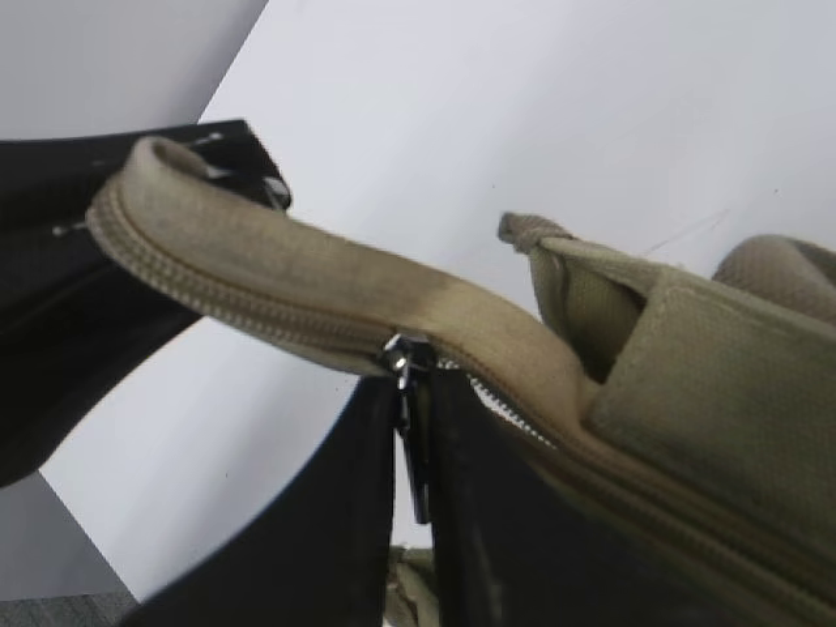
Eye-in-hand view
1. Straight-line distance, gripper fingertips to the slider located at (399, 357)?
Roughly 0.016 m.
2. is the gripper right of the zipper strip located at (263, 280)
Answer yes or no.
yes
